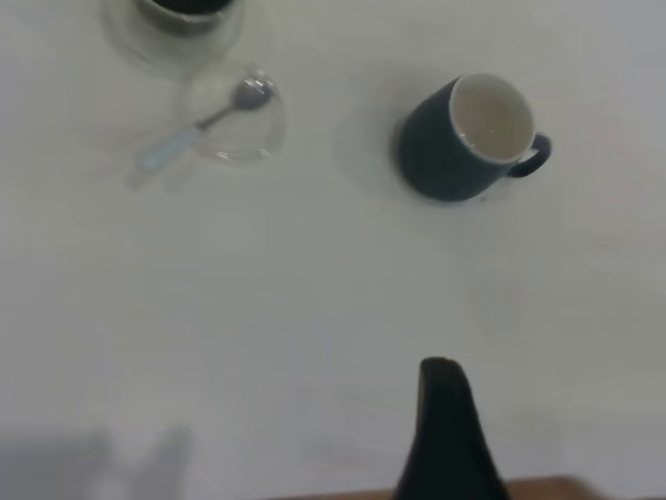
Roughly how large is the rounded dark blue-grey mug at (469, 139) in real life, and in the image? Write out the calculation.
Actual span ≈ 11.6 cm
Opposite edges: (405, 178), (528, 105)
Apparent span = sqrt((528 - 405)^2 + (178 - 105)^2) = 143 px
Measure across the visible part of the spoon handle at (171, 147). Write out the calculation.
Actual span ≈ 5.9 cm
Opposite edges: (138, 169), (200, 128)
Apparent span = sqrt((200 - 138)^2 + (169 - 128)^2) = 74 px
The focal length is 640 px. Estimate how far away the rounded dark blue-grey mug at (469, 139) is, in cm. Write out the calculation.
Depth = focal length * actual span / apparent span = 640 * 11.6 / 143 = 51.9 cm
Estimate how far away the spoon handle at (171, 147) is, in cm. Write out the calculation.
Depth = focal length * actual span / apparent span = 640 * 5.9 / 74 = 51.0 cm
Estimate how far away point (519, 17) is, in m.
0.678
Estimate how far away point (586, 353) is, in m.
0.596
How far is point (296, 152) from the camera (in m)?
0.532
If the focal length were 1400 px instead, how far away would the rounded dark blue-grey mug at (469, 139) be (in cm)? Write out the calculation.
Depth = focal length * actual span / apparent span = 1400 * 11.6 / 143 = 113.6 cm
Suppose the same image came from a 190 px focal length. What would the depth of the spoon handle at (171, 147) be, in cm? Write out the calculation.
Depth = focal length * actual span / apparent span = 190 * 5.9 / 74 = 15.1 cm
